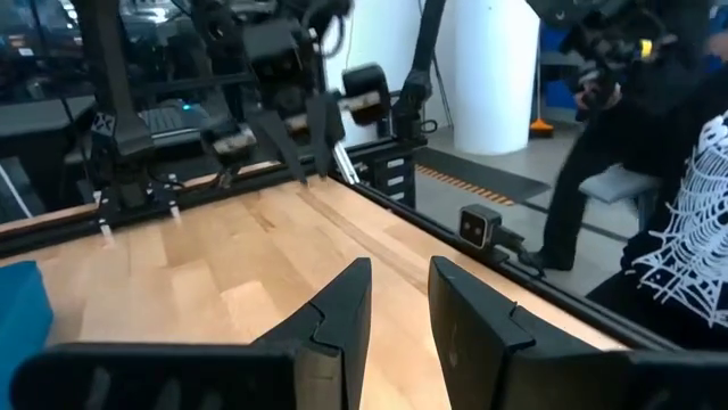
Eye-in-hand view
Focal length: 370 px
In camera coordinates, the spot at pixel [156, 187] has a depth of 67.0 cm.
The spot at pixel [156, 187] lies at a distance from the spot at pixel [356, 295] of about 71.0 cm.
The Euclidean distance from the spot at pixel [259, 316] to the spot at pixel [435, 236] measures 25.9 cm.
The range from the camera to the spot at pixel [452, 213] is 245.6 cm.
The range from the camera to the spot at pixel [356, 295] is 7.7 cm.
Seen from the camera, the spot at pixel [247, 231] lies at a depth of 57.6 cm.
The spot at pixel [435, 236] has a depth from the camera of 52.2 cm.
